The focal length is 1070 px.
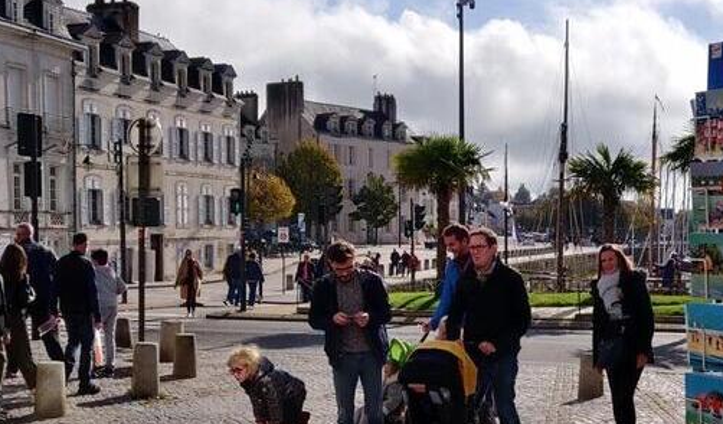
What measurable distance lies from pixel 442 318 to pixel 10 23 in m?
40.2

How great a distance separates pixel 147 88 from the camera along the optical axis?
182 ft

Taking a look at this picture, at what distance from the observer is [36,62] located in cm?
4757

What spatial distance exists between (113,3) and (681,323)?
4085cm

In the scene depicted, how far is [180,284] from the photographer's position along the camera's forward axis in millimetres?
26380

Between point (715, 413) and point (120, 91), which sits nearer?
point (715, 413)

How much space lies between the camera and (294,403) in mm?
7539

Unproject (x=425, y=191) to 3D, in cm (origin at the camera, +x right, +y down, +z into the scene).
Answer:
(223, -71, 3711)

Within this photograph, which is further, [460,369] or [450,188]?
[450,188]

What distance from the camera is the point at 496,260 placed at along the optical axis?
844 cm

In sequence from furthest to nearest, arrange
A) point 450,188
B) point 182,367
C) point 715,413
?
1. point 450,188
2. point 182,367
3. point 715,413

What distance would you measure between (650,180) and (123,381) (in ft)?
76.3

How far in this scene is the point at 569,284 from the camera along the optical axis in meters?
44.5

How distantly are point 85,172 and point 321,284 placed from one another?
142 feet

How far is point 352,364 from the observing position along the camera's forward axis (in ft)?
27.8

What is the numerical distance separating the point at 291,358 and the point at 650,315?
9990mm

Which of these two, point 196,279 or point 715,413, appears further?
point 196,279

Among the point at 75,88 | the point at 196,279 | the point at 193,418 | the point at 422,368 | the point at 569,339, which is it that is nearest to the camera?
the point at 422,368

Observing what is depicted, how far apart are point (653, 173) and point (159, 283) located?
82.1ft

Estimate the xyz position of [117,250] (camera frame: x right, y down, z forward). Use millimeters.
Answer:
(-11578, 1863, 51835)

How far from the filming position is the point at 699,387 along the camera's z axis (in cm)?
415

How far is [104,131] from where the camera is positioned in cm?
5227

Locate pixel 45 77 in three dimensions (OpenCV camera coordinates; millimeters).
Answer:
(-13687, -5790, 48083)
